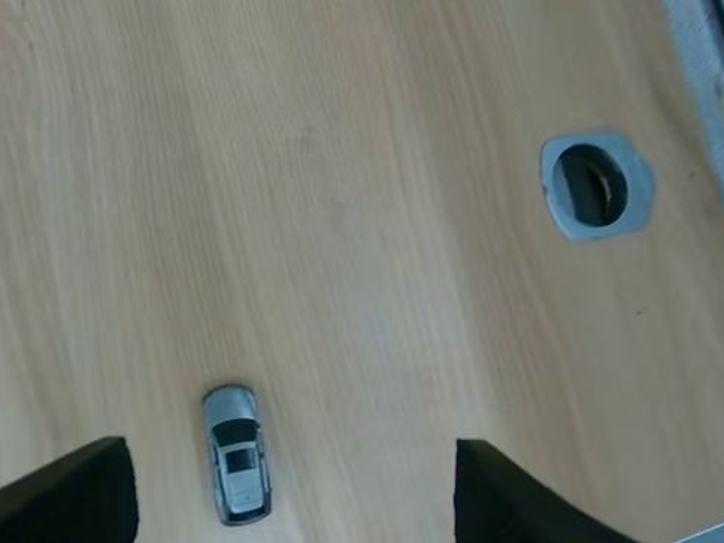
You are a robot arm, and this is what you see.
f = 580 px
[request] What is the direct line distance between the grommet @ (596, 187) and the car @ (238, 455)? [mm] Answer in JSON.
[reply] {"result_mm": 277}
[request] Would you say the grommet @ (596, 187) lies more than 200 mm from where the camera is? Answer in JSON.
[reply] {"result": true}
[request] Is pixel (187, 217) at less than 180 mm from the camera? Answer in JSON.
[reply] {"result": false}
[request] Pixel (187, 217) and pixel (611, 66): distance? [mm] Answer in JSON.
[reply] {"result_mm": 298}
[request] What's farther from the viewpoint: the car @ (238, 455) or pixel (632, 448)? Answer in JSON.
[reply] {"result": "pixel (632, 448)"}
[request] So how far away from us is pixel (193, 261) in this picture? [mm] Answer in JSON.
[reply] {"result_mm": 307}
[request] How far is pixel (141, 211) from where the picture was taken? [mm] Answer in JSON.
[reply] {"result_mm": 305}
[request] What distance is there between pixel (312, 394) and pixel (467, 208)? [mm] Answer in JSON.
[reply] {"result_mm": 145}
